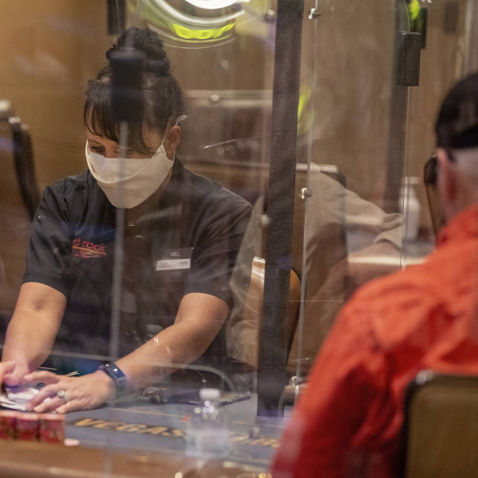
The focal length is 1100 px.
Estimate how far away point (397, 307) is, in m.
1.53
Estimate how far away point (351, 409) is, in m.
1.54
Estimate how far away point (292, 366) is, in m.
2.01
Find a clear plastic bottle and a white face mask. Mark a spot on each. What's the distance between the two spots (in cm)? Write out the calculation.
Clear plastic bottle: pixel (208, 428), depth: about 191.4 cm
White face mask: pixel (129, 175), depth: about 224.2 cm
Gap across the image: about 47.8 cm
Depth gap = 224.2 - 191.4 = 32.8 cm
Straight-line distance = sqrt(gap across the image^2 + depth gap^2) = sqrt(47.8^2 + 32.8^2) = 58.0 cm
